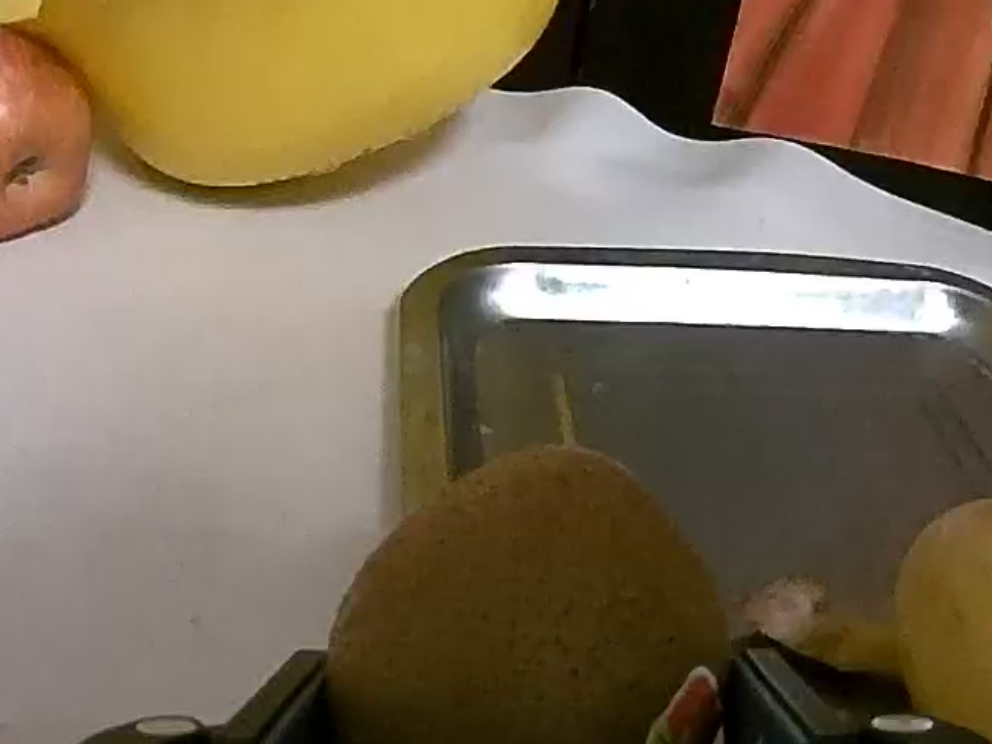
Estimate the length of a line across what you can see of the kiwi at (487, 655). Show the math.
Physical span ≈ 4.1 cm
Opposite edges: (348, 592), (648, 729)
Span in pixels = √((648 − 348)² + (729 − 592)²) = 330 px
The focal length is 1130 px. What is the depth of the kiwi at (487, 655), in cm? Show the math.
Depth = focal length × physical span / span in pixels = 1130 × 4.1 / 330 = 14.0 cm
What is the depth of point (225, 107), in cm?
32.6
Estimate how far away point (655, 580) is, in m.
0.141
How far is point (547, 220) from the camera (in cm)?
40.3
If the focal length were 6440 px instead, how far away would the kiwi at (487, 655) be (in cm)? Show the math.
Depth = focal length × physical span / span in pixels = 6440 × 4.1 / 330 = 80.0 cm
